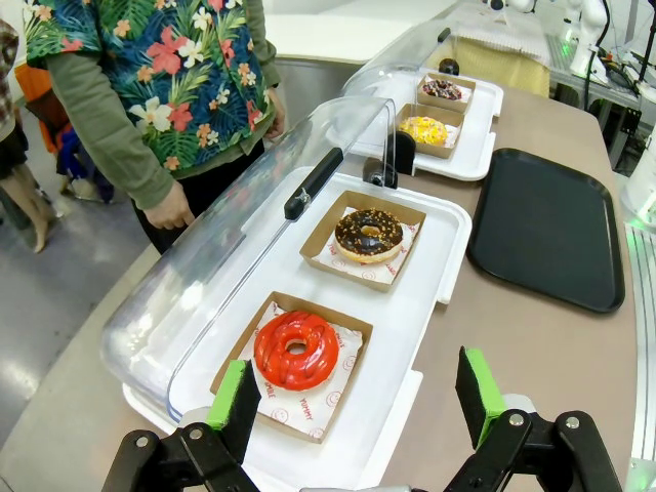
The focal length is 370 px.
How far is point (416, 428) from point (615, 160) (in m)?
2.061

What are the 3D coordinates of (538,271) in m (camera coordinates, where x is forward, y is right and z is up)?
(0.479, 0.306, -0.028)

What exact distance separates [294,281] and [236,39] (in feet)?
1.620

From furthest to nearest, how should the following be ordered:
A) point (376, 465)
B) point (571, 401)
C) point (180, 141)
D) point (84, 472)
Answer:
1. point (84, 472)
2. point (180, 141)
3. point (571, 401)
4. point (376, 465)

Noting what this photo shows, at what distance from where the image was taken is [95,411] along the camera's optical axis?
124.3 centimetres

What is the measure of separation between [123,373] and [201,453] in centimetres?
19.7

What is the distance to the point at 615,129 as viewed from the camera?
1520 mm

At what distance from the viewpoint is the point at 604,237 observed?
516mm

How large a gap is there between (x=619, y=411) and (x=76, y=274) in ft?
7.454

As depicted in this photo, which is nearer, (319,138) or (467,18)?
(319,138)

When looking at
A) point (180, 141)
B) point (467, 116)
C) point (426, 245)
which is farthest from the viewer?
point (467, 116)

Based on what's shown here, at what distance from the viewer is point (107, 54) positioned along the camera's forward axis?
0.476 meters

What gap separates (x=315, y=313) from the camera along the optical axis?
42.8cm

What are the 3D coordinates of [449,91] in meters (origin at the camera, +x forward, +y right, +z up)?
(0.787, 0.286, 0.376)

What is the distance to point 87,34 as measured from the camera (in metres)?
0.416

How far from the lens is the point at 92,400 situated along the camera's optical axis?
127.4 cm

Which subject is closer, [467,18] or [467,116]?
[467,116]

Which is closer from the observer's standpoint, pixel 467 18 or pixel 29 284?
pixel 467 18

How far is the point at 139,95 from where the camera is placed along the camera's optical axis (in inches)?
21.57

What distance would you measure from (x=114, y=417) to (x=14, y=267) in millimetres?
2311

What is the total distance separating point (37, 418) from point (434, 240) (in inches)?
70.74

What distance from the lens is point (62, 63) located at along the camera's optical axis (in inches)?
16.09

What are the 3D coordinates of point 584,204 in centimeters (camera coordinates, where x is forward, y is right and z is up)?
(56.9, 47.5, 8.7)
